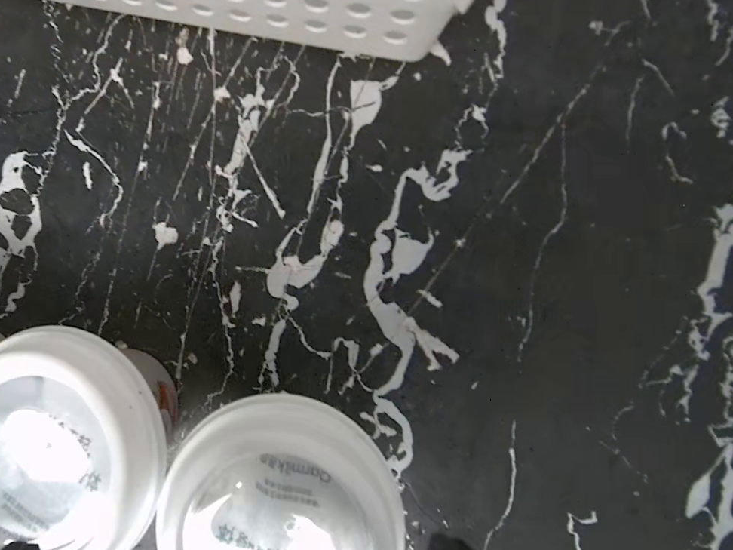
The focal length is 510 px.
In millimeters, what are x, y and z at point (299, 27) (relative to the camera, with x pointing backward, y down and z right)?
(-197, -90, -27)

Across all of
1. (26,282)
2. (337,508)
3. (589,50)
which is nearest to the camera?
(337,508)

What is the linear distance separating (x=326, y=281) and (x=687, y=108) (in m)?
0.152

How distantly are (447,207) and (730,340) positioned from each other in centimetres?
11.5

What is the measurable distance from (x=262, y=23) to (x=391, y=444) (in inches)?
6.58

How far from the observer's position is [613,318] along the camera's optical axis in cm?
23.1

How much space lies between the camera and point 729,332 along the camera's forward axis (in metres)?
0.236

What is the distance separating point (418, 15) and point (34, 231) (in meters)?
0.177

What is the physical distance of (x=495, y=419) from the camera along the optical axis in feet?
0.735

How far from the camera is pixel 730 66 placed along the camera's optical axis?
0.238 meters

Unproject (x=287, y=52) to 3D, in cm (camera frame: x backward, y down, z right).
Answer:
(-21.6, -8.9, -3.5)

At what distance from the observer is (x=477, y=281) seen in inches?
8.83

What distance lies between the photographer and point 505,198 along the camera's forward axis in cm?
22.6

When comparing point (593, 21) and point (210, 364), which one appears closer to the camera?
point (210, 364)

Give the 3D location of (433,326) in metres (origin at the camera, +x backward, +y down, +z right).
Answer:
(-0.222, 0.020, 0.025)

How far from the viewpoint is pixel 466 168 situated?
0.225m

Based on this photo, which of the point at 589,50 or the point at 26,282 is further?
the point at 589,50

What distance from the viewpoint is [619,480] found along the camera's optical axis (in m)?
0.230

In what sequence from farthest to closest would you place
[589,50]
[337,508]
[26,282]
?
1. [589,50]
2. [26,282]
3. [337,508]

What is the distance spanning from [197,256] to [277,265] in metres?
0.035

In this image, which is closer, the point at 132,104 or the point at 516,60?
the point at 132,104

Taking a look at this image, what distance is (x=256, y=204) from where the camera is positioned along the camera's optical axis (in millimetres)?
213

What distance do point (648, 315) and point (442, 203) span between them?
0.088m
